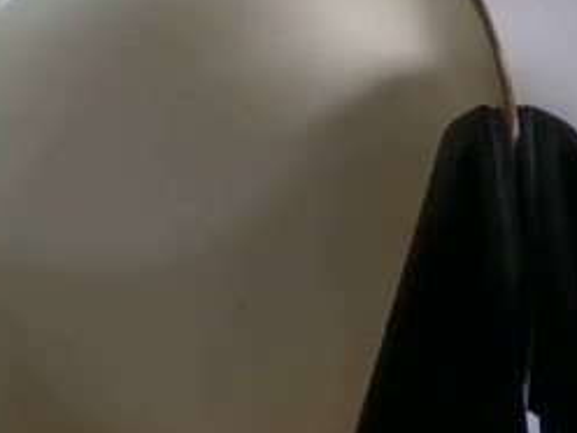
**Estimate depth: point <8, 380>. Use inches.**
about 6.5 inches

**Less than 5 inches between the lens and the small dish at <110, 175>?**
no

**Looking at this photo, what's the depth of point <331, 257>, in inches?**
about 5.8 inches

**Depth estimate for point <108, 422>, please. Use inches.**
about 6.3 inches

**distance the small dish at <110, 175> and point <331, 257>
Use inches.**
about 1.9 inches

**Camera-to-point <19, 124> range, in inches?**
about 6.5 inches

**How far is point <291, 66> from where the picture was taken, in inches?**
about 5.8 inches

